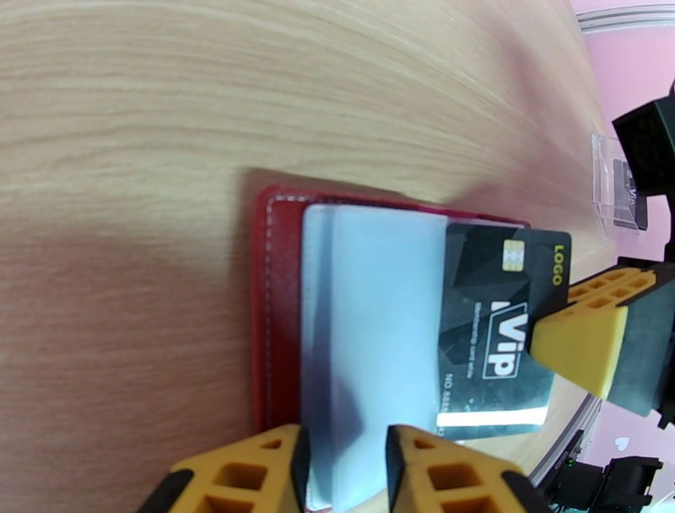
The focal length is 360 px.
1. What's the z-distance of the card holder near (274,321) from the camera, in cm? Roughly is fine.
9 cm
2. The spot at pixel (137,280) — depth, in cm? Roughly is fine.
7 cm
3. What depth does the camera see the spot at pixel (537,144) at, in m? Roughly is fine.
0.20 m
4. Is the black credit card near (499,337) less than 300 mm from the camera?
yes
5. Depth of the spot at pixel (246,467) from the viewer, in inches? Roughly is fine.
3 in
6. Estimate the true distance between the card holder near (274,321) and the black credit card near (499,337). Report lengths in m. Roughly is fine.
0.08 m
